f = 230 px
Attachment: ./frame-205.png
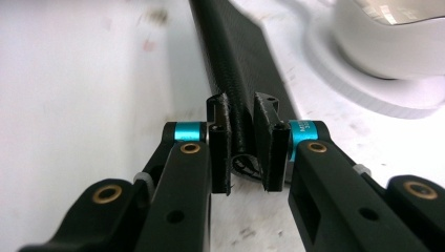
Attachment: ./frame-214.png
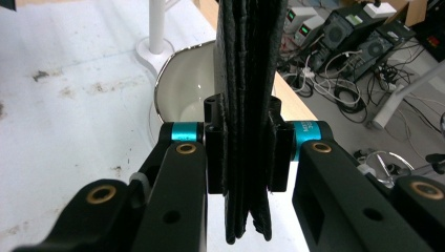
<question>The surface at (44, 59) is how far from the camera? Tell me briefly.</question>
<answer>30.8 cm.</answer>
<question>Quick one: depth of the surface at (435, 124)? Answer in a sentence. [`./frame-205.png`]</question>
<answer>The surface at (435, 124) sits about 22.7 cm away.</answer>
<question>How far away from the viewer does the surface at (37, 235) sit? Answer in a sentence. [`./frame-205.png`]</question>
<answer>The depth is 11.9 cm.</answer>
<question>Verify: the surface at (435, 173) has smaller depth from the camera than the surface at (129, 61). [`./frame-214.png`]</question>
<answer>no</answer>
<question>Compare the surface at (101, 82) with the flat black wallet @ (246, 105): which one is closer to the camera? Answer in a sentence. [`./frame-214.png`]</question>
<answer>The closer one is the flat black wallet @ (246, 105).</answer>
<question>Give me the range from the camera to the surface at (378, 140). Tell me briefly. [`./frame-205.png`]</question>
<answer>About 20.0 cm.</answer>
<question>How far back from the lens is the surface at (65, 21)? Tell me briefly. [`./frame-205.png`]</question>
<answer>Depth: 22.3 cm.</answer>
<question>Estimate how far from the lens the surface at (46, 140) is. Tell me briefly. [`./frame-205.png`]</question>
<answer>14.9 cm.</answer>
